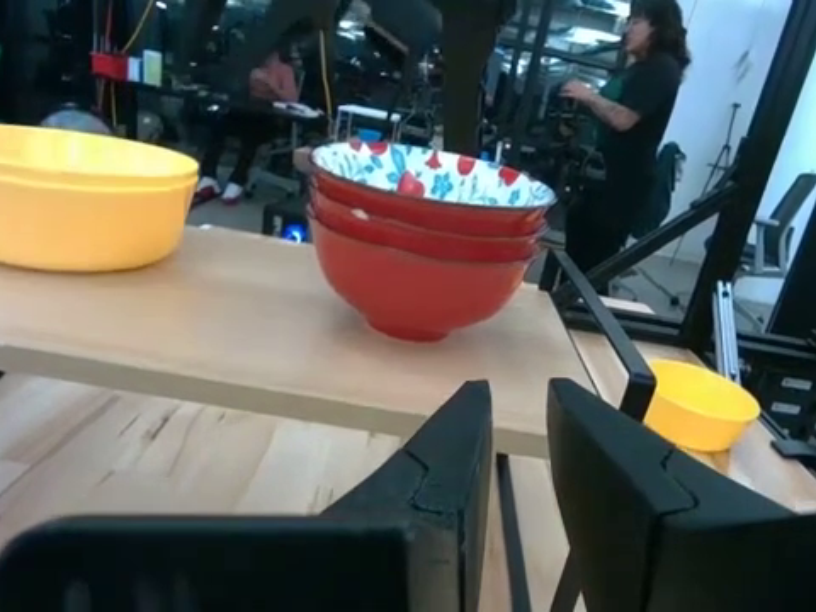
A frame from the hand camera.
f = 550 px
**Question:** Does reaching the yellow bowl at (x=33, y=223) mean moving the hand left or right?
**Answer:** Left.

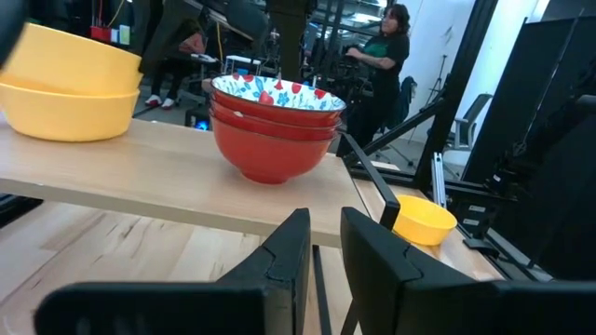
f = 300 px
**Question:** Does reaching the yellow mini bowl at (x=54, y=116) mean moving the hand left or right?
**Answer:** Left.

